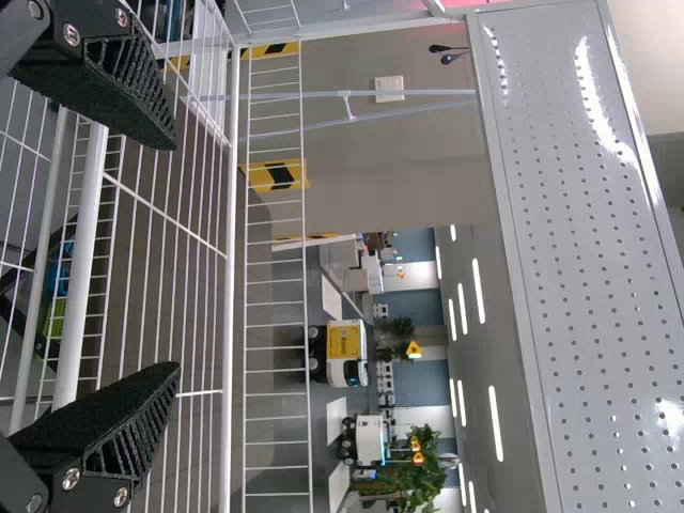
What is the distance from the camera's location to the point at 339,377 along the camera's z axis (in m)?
4.711

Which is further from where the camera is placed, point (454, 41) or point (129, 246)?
point (454, 41)

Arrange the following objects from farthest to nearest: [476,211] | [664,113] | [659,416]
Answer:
[476,211], [664,113], [659,416]

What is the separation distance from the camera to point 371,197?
1938 millimetres

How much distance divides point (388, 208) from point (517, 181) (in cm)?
155.8

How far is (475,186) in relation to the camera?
6.188 ft

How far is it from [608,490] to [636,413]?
8.3 cm

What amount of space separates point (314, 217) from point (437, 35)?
0.995m

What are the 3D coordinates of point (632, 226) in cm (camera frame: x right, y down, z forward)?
(33.7, -3.3, 49.3)

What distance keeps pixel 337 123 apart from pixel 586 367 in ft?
4.398

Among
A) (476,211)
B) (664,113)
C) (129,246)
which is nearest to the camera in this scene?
(129,246)

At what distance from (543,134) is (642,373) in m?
0.303

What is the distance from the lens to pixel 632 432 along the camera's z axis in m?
0.432

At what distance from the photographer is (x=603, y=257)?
48.7 centimetres

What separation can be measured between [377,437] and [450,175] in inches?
224.05

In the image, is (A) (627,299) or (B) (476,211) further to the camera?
(B) (476,211)

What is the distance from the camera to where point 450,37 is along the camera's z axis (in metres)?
1.801

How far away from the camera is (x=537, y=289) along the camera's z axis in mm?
485

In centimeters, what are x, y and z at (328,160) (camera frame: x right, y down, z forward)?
(-7.4, -37.9, 171.4)

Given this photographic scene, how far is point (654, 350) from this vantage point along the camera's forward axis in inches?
17.82

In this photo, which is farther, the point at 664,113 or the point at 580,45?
the point at 664,113

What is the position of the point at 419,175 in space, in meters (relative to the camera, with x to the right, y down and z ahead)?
(0.304, -0.329, 1.768)

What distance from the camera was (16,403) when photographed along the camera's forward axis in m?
0.513
